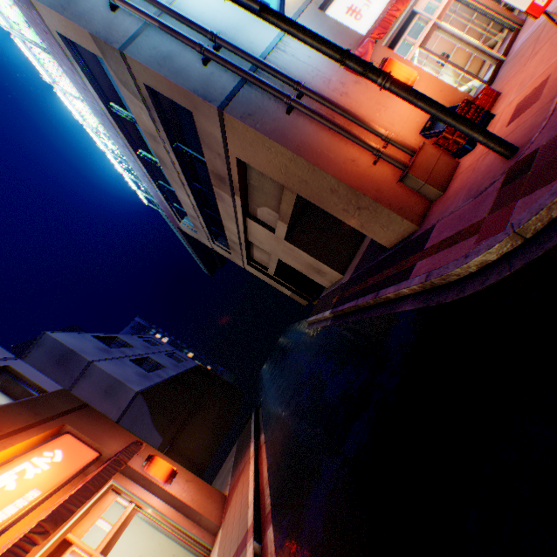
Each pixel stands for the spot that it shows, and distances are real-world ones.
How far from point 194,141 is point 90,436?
34.0 ft

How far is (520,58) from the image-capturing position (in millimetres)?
6991

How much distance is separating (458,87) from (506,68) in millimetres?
2906

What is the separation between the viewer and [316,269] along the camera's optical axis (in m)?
14.3

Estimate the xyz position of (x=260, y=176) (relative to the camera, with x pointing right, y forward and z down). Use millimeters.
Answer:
(-625, 9860, -3590)

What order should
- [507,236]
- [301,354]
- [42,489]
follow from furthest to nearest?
[301,354] → [42,489] → [507,236]

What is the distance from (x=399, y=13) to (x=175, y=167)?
29.8 feet

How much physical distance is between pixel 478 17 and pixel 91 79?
14.8 meters

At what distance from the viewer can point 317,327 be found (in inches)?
509

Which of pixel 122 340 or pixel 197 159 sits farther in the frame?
pixel 122 340

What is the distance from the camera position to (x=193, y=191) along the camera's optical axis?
13.7 metres

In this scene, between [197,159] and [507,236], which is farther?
[197,159]

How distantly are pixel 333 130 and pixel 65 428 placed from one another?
36.4 ft

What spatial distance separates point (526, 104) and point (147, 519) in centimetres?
1263

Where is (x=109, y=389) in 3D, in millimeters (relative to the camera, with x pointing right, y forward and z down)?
(-8819, 14608, 5817)

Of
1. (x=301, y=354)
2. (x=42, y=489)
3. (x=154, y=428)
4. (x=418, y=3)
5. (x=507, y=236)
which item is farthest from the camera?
(x=154, y=428)

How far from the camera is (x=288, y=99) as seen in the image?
682 cm

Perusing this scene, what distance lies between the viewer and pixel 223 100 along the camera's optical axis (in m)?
7.08

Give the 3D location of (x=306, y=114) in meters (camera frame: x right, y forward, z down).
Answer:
(0.70, 6.88, -4.03)

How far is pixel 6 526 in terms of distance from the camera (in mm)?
4879

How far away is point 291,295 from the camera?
22.0 metres

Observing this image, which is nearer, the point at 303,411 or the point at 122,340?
the point at 303,411

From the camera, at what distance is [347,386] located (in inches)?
232
